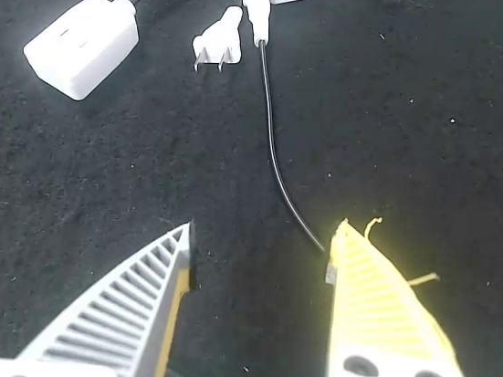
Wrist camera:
Find the distance between the plug at (83, 47) and the camera. Answer in a sentence.

From where the picture was taken, the plug at (83, 47) is about 19.4cm away.

What would the plug at (83, 47) measure tip to tip? Answer in a sentence.

At full length, the plug at (83, 47) measures close to 5.9cm.

